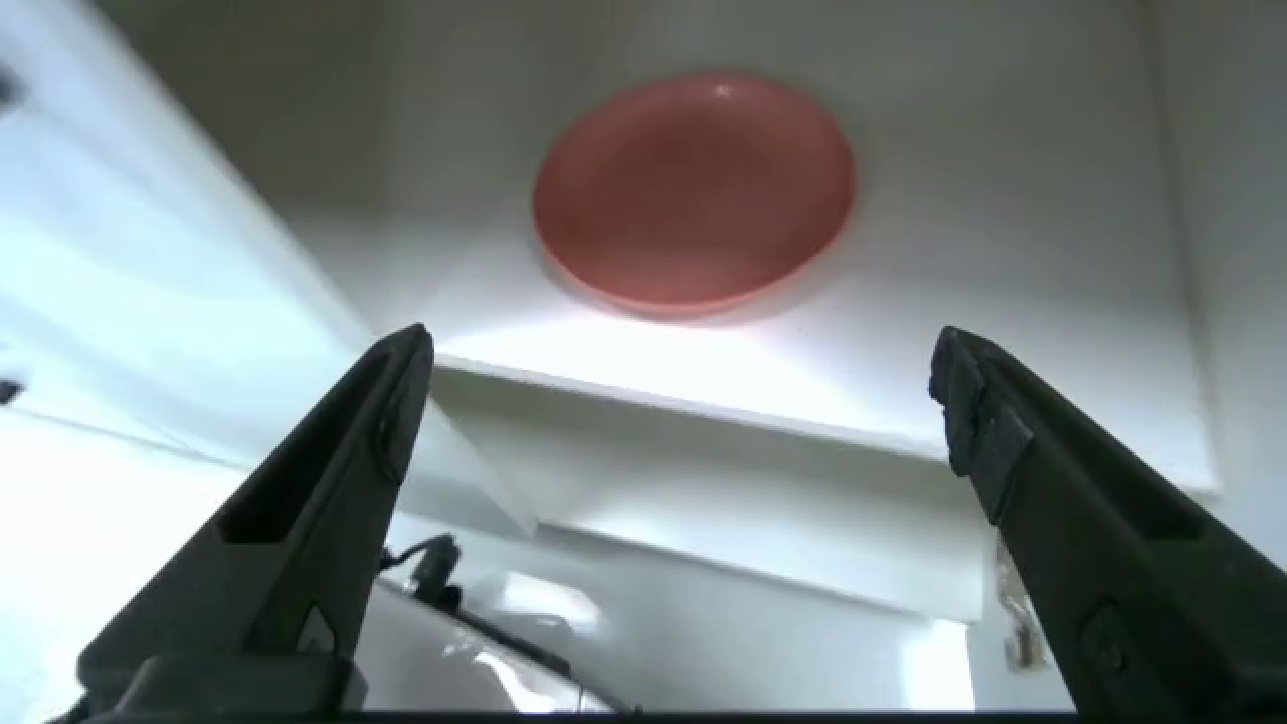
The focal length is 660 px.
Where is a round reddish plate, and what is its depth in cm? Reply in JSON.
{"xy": [694, 198], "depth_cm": 32.5}
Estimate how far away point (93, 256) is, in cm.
27.8
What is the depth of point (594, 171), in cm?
34.7
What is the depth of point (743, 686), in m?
0.58
